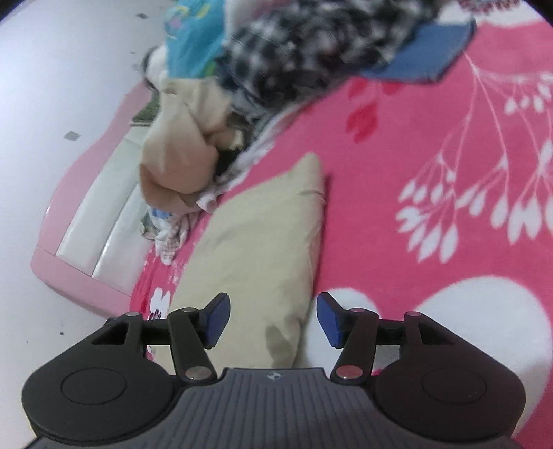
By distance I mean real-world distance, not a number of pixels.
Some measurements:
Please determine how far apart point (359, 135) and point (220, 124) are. Around 343 mm.
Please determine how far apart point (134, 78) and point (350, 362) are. Around 1664 mm.
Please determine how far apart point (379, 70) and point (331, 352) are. Around 359 mm.
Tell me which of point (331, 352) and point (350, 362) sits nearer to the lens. Point (350, 362), I think.
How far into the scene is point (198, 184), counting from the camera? Roughly 574 mm.
